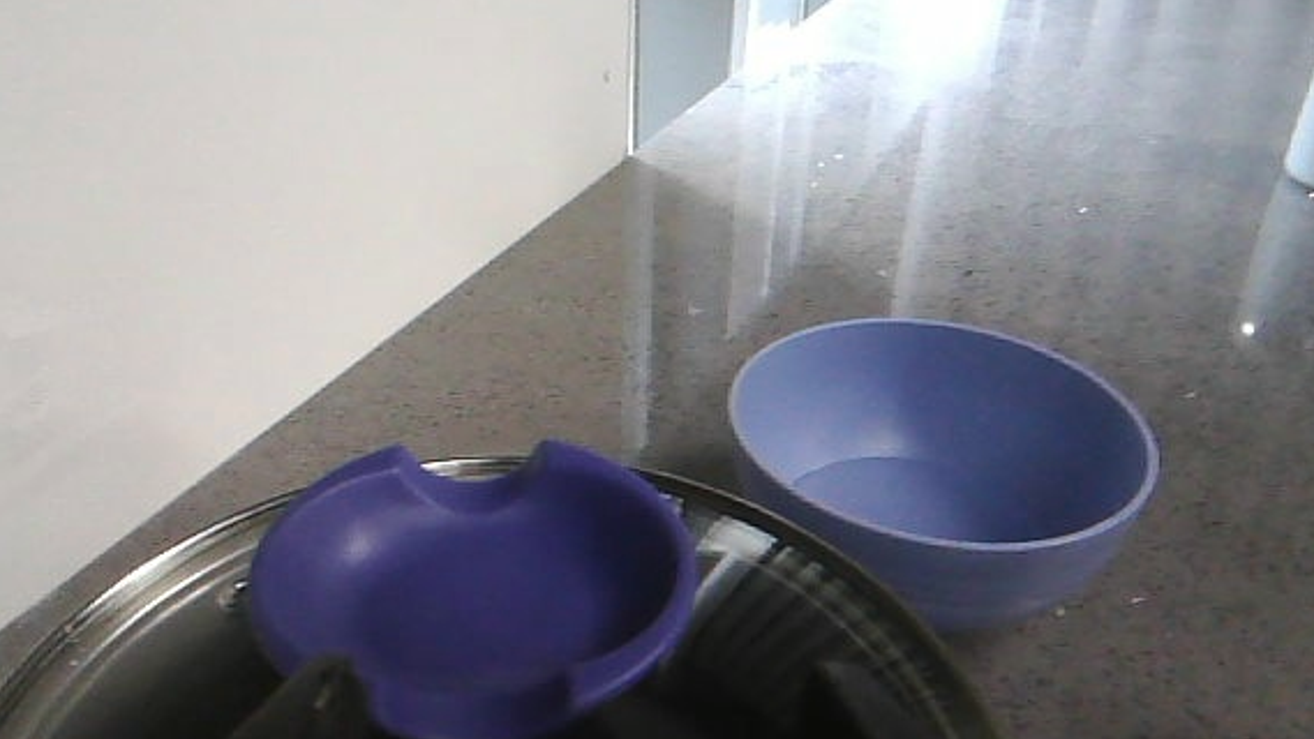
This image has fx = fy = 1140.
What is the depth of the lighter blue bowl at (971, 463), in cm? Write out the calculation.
Real size ≈ 14.8 cm
Edges: (786, 340), (1104, 563)
Apparent size = √((1104 − 786)² + (563 − 340)²) = 388 px
Distance from the camera = focal length × real size ÷ apparent size = 1140 × 14.8 ÷ 388 = 43.5 cm
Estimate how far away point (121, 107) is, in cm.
40.1
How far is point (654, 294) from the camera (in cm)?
63.3
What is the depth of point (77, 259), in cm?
40.1
